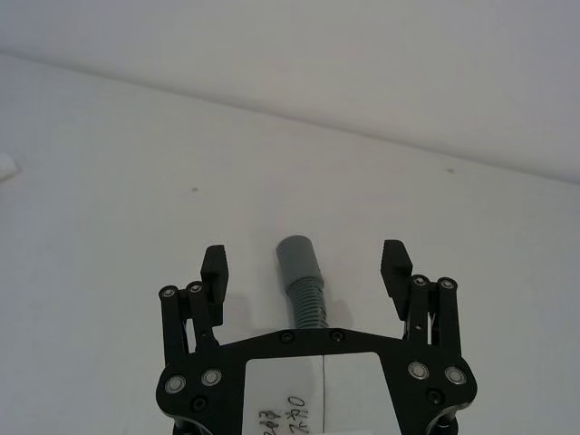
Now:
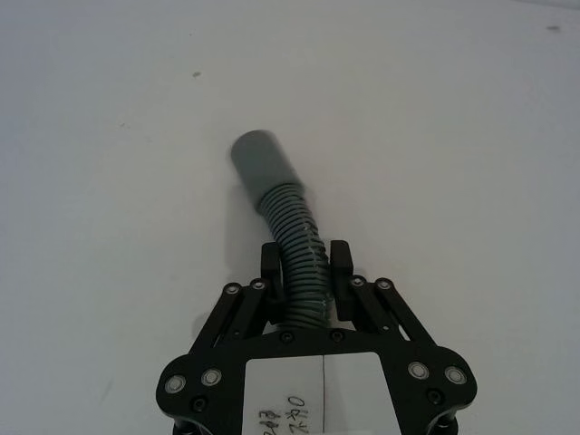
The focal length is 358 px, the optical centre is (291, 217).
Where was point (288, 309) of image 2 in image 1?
hidden
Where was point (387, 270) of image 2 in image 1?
hidden
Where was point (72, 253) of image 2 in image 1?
[104, 331]
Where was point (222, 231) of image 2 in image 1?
[226, 318]
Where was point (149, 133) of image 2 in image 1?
[169, 240]
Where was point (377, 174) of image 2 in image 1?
[339, 279]
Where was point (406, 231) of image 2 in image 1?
[360, 321]
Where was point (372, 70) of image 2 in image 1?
[334, 204]
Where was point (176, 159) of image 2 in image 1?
[190, 262]
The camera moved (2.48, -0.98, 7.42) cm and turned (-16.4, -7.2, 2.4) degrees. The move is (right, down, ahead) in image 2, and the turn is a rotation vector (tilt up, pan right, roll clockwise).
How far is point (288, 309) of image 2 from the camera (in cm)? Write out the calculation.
Same point in image 1: hidden, so can't triangulate
Estimated depth ≈ 15.6 cm
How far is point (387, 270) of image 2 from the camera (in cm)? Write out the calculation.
Same point in image 1: hidden, so can't triangulate
Estimated depth ≈ 17.9 cm
